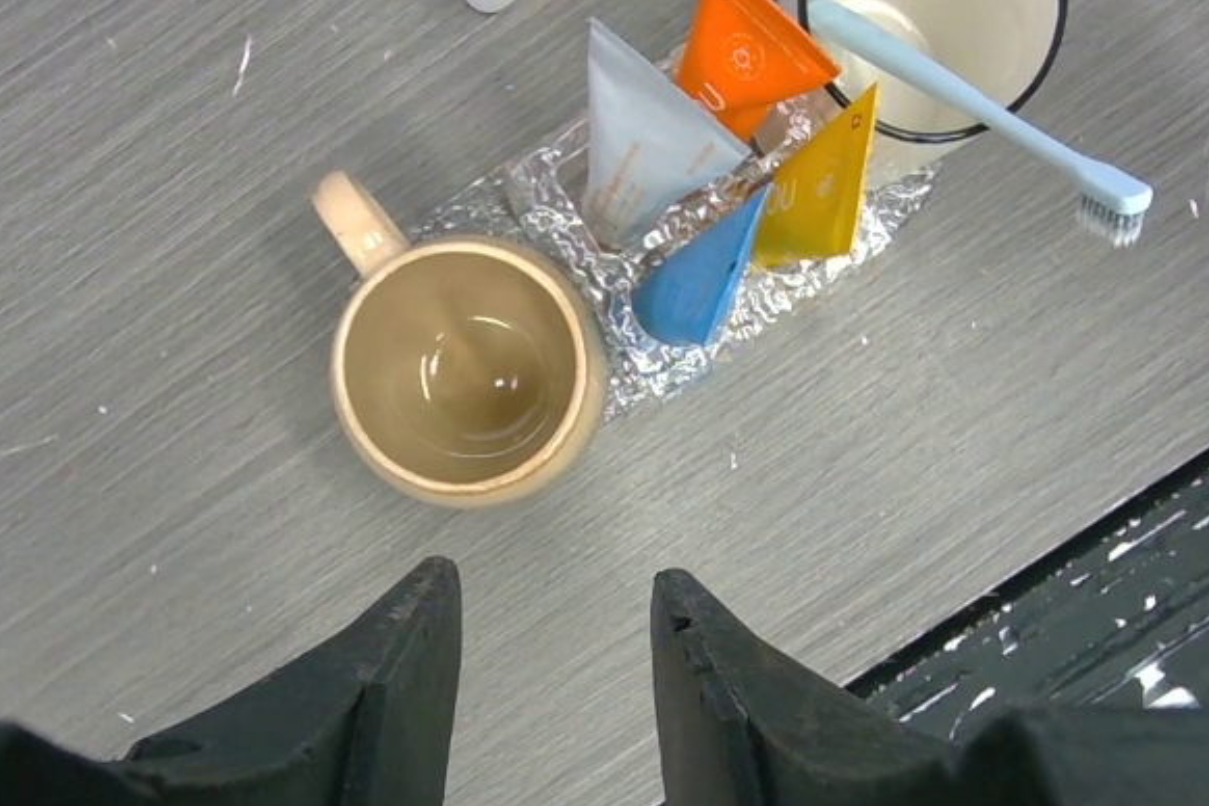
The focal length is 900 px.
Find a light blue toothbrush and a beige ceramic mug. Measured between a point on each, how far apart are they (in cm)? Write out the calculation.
Light blue toothbrush: at (1114, 196), depth ≈ 24.4 cm
Beige ceramic mug: at (466, 366), depth ≈ 38.2 cm
Gap across the image ≈ 19.5 cm
Depth gap = 38.2 - 24.4 = 13.8 cm
Straight-line distance = sqrt(gap across the image^2 + depth gap^2) = sqrt(19.5^2 + 13.8^2) = 23.9 cm
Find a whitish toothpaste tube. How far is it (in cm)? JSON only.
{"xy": [667, 148], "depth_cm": 24.0}
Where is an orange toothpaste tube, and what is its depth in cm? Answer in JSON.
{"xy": [759, 61], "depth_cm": 25.4}
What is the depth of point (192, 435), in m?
0.393
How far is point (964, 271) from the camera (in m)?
0.397
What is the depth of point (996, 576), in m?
0.408
